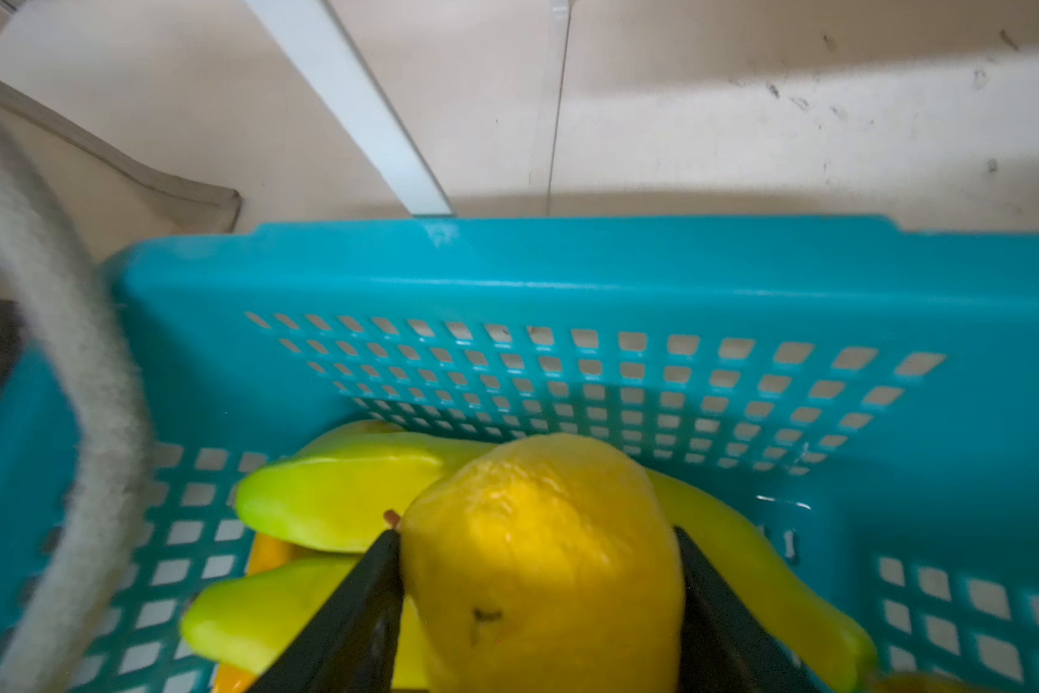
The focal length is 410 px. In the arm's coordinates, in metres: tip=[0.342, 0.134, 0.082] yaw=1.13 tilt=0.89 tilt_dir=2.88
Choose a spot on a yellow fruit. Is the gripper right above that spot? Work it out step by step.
Yellow fruit: pixel (541, 594)
Going straight down, the gripper lands at: (529, 551)
Gap right in the image: about 0.007 m
Gap up in the image: about -0.003 m
Image right, in the arm's axes = (cos(yaw), sin(yaw)) = (cos(1.13), sin(1.13)) = (0.427, 0.904)
Image up, in the arm's axes = (-sin(yaw), cos(yaw)) = (-0.904, 0.427)
Move = gap right * image right + gap up * image up = 0.007 * (0.427, 0.904) + (-0.003) * (-0.904, 0.427) = (0.006, 0.005) m
Goal = tip + move = (0.342, 0.134) + (0.006, 0.005) = (0.348, 0.139) m
Distance to move = sqrt(0.006^2 + 0.005^2) = 0.008 m
Lined up (within 0.02 m)? 0.008 < 0.02, so yes
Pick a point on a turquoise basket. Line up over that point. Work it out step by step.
Turquoise basket: pixel (567, 260)
Going straight down, the gripper lands at: (529, 551)
Gap right in the image: about 0.015 m
Gap up in the image: about 0.052 m
Image right, in the arm's axes = (cos(yaw), sin(yaw)) = (cos(1.13), sin(1.13)) = (0.427, 0.904)
Image up, in the arm's axes = (-sin(yaw), cos(yaw)) = (-0.904, 0.427)
Move = gap right * image right + gap up * image up = 0.015 * (0.427, 0.904) + 0.052 * (-0.904, 0.427) = (-0.041, 0.036) m
Goal = tip + move = (0.342, 0.134) + (-0.041, 0.036) = (0.301, 0.170) m
Distance to move = sqrt((-0.041)^2 + 0.036^2) = 0.055 m
Lined up already (within 0.02 m)? 0.055 >= 0.02, so no
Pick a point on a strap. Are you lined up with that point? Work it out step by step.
Strap: pixel (62, 317)
Going straight down, the gripper lands at: (529, 551)
Gap right in the image: about -0.107 m
Gap up in the image: about 0.049 m
Image right, in the arm's axes = (cos(yaw), sin(yaw)) = (cos(1.13), sin(1.13)) = (0.427, 0.904)
Image up, in the arm's axes = (-sin(yaw), cos(yaw)) = (-0.904, 0.427)
Move = gap right * image right + gap up * image up = -0.107 * (0.427, 0.904) + 0.049 * (-0.904, 0.427) = (-0.090, -0.076) m
Goal = tip + move = (0.342, 0.134) + (-0.090, -0.076) = (0.252, 0.058) m
Distance to move = sqrt((-0.090)^2 + (-0.076)^2) = 0.118 m
Lined up (within 0.02 m)? 0.118 >= 0.02, so no
